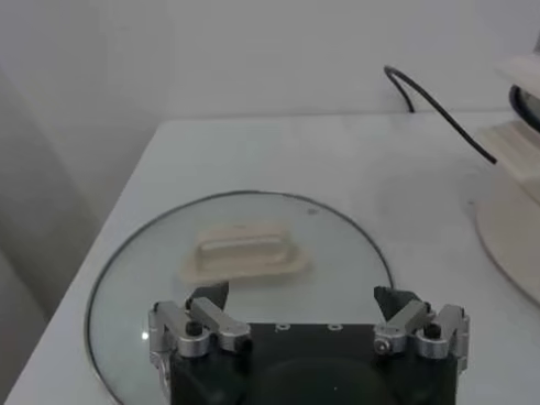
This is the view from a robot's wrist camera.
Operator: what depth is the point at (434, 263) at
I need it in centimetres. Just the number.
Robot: 36.2
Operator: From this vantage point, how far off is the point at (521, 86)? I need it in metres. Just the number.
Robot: 0.242
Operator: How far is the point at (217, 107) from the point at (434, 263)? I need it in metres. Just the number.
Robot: 0.441
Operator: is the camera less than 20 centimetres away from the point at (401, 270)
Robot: no
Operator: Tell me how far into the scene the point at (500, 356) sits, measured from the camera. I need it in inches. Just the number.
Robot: 11.1
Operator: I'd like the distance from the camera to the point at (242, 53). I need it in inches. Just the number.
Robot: 22.9
